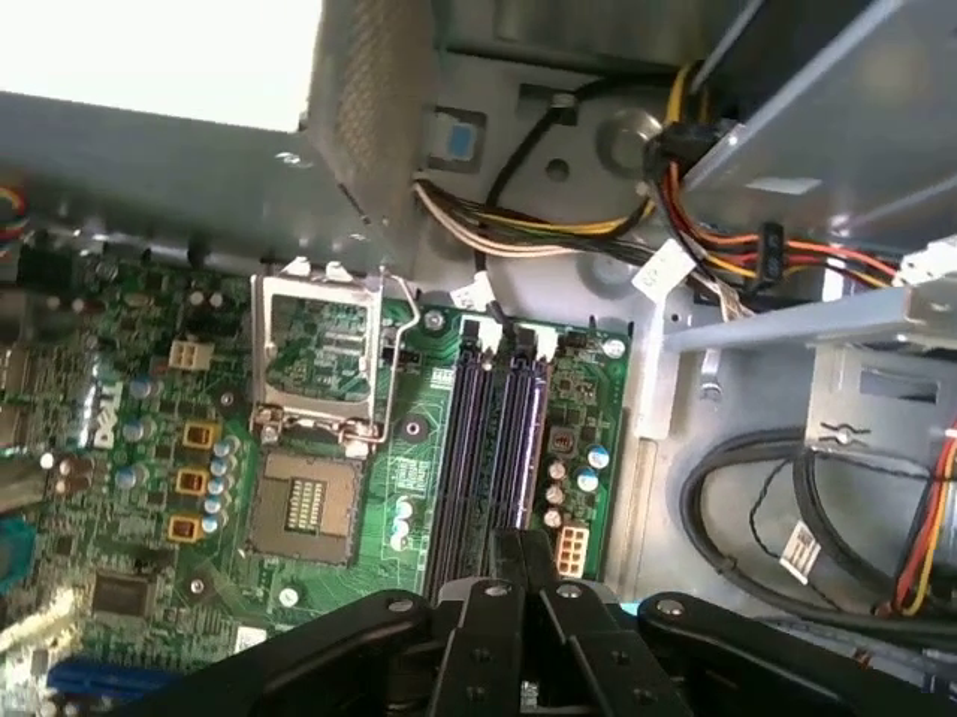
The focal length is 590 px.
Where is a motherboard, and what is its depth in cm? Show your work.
Position in the image: (293, 441)
Opposite edges: (42, 481), (607, 516)
Apparent size = √((607 - 42)² + (516 - 481)²) = 566 px
Physical size ≈ 22.6 cm
Distance = focal length × physical size / apparent size = 590 × 22.6 / 566 = 23.6 cm
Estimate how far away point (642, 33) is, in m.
0.21
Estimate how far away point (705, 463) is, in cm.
24.3
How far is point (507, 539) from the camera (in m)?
0.15
